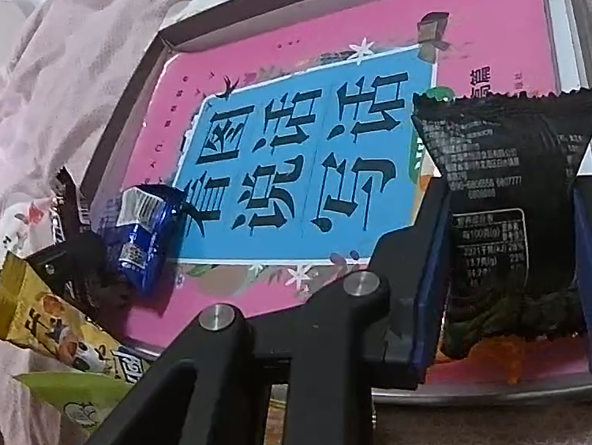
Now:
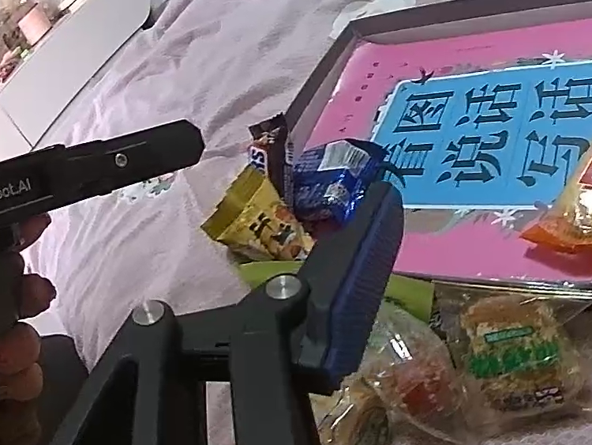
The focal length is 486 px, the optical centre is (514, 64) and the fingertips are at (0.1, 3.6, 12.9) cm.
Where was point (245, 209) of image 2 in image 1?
[18, 303]
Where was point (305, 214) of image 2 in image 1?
[109, 284]
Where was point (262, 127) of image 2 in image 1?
[56, 181]
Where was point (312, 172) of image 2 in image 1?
[113, 228]
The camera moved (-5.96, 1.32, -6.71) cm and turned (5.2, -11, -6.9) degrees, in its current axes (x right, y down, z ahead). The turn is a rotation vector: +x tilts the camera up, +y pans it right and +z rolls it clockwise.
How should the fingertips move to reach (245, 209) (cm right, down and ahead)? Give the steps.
In image 1: (18, 303)
Lens distortion: too large to triangulate
Estimated depth ≈ 18.7 cm
Right of the camera ≈ -12.1 cm
Down from the camera ≈ 6.5 cm
From the fingertips = (right, down, depth) - fingertips = (-12.1, 6.5, 18.7) - (0.1, 3.6, 12.9) = (-12.2, 2.9, 5.8) cm
Would the fingertips close on that exact spot? no
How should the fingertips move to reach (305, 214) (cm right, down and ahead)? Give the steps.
In image 1: (109, 284)
Lens distortion: too large to triangulate
Estimated depth ≈ 26.1 cm
Right of the camera ≈ -12.5 cm
Down from the camera ≈ 8.9 cm
From the fingertips = (right, down, depth) - fingertips = (-12.5, 8.9, 26.1) - (0.1, 3.6, 12.9) = (-12.6, 5.3, 13.2) cm
Would the fingertips close on that exact spot? no
